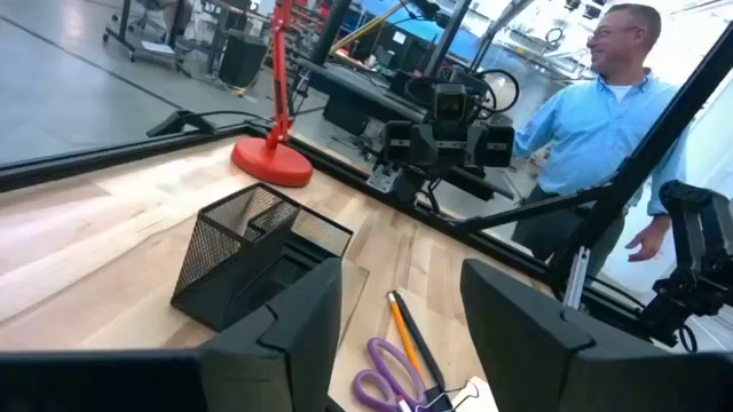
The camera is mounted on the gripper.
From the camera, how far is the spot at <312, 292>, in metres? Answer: About 0.081 metres.
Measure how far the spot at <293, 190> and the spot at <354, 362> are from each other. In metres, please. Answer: About 0.393 metres.
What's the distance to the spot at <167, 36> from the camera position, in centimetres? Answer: About 411.5 centimetres.
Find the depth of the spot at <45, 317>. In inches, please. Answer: About 10.8 inches.
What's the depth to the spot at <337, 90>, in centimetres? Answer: About 137.3 centimetres.
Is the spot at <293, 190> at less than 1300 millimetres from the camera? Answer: Yes.
